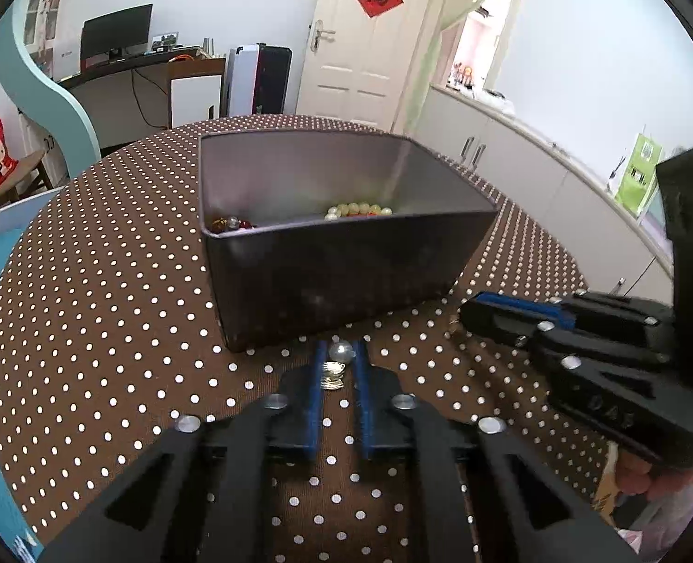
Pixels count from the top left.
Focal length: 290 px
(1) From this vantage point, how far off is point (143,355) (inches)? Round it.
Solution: about 4 in
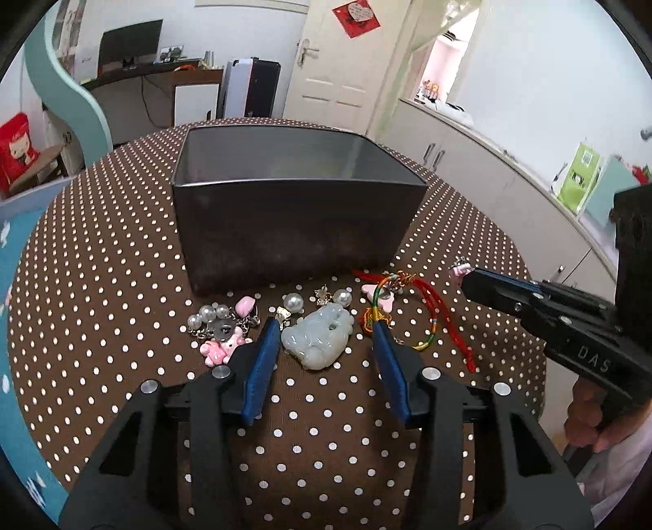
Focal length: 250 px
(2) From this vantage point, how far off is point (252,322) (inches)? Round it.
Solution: about 5 in
